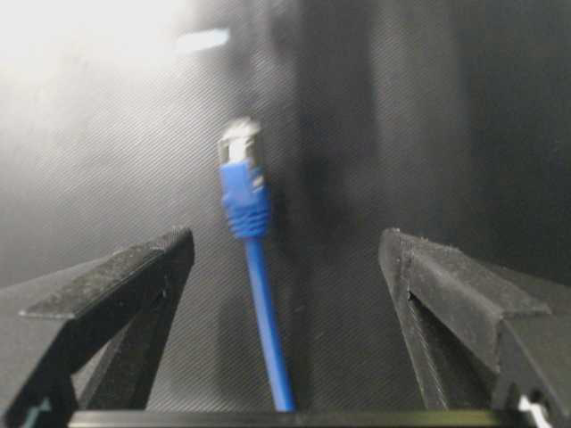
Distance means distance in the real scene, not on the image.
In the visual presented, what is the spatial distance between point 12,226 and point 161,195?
0.053 m

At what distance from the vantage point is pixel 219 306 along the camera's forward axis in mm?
184

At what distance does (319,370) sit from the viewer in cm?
17.7

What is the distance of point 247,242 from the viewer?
17.7cm

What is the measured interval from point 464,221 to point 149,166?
4.13 inches

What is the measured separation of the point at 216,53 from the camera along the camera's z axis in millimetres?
203

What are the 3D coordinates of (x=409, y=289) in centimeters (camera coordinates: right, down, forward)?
(3.0, 1.6, 13.8)

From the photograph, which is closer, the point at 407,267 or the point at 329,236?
the point at 407,267

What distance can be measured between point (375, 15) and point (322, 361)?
11.8 centimetres

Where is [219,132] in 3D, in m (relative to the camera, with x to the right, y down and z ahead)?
(-0.021, -0.030, 0.197)

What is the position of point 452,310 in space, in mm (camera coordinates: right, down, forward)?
(32, 17, 110)

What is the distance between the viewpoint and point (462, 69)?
0.629 ft

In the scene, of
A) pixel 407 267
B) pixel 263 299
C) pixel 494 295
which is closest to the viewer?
pixel 494 295

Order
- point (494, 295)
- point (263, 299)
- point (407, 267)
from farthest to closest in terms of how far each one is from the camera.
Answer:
1. point (263, 299)
2. point (407, 267)
3. point (494, 295)

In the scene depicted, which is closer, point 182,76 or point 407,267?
point 407,267

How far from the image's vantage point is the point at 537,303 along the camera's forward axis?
0.310ft

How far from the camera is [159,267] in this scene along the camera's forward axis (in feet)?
0.434

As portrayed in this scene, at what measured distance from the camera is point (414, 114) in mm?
190

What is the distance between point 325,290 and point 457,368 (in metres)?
0.063

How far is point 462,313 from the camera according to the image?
0.104m

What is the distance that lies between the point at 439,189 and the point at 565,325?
0.328 feet

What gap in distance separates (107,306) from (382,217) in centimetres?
10.5
